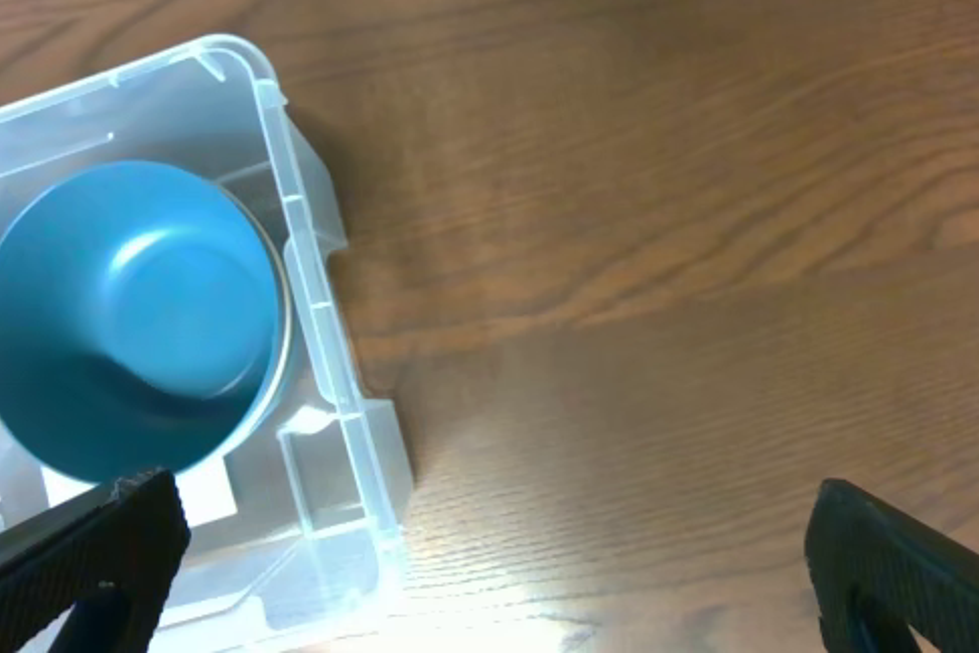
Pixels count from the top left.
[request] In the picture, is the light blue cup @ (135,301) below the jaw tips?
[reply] No.
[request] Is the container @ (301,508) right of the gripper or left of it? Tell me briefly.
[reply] The container @ (301,508)? left.
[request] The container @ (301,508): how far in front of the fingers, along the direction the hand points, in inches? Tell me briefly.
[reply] About 9.7 inches along the axis.
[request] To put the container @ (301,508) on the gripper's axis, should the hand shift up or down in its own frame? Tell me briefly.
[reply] Move the gripper down.
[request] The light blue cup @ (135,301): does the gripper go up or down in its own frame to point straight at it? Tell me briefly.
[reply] You'd move down.
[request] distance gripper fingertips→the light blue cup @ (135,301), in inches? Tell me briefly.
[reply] Around 14.5 inches, I'd say.
